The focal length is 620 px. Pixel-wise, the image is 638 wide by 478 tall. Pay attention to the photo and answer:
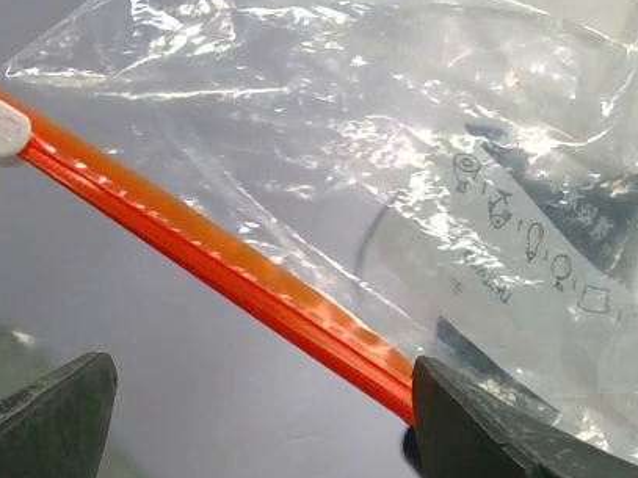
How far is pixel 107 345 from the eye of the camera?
997mm

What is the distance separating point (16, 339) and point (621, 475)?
104.7 centimetres

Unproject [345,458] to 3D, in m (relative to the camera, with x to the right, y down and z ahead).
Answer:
(0.038, 0.311, 0.850)

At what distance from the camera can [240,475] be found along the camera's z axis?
0.88 m

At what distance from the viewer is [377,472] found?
2.737 ft

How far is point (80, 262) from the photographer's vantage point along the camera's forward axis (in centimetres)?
102.3

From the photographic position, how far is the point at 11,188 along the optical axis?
2.691ft

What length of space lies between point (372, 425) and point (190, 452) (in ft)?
0.94

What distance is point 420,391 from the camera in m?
0.14

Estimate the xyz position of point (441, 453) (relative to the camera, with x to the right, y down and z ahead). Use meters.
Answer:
(0.024, 0.043, 0.120)

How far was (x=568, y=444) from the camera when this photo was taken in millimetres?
92

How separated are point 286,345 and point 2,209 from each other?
44.6cm

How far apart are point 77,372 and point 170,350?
87.3 cm

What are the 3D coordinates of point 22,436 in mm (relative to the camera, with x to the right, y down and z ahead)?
(-49, 32, 95)

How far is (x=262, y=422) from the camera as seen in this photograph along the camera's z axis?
89.4cm

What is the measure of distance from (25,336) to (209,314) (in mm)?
336

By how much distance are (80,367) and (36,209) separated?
0.83 m

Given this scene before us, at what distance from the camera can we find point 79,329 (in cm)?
102.2
